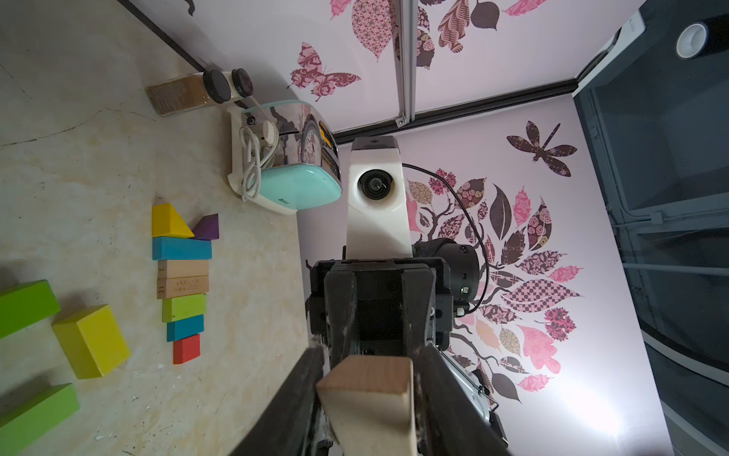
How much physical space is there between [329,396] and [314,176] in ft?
1.634

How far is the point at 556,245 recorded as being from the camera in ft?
2.593

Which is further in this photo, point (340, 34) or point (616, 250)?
point (616, 250)

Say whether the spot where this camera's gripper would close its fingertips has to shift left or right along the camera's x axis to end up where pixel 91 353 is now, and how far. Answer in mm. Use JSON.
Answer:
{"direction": "left", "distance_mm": 266}

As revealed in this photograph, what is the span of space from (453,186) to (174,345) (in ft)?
2.591

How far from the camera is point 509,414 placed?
75.5 centimetres

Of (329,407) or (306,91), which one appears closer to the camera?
(329,407)

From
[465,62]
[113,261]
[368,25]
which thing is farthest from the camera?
[465,62]

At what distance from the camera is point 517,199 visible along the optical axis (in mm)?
819

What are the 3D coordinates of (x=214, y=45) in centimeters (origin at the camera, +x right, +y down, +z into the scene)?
(-31.2, -33.1, 51.9)

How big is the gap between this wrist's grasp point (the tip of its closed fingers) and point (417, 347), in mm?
39

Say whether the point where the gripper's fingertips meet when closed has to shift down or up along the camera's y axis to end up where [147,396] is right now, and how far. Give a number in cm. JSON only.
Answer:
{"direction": "down", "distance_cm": 15.5}

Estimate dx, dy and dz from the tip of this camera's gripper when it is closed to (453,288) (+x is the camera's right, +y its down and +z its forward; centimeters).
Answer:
(8.5, 1.3, 15.3)

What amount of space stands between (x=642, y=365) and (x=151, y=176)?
1.242 metres

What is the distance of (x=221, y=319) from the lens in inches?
17.75

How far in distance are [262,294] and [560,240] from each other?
2.863 feet

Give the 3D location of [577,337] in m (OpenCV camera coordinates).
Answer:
(0.627, 0.331, 0.755)

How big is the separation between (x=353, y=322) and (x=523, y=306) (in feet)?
2.732

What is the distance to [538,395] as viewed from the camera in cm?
75.4

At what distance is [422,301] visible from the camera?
0.477ft

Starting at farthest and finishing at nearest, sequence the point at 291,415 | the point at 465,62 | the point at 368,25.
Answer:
the point at 465,62 > the point at 368,25 > the point at 291,415

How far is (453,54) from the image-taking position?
2.117ft

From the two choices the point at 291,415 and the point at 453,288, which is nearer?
the point at 291,415

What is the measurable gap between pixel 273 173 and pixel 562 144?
2.911ft

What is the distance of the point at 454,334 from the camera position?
807 millimetres

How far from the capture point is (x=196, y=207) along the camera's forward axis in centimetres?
43.6

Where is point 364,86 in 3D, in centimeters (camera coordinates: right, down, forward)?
(-0.7, -34.7, 71.5)
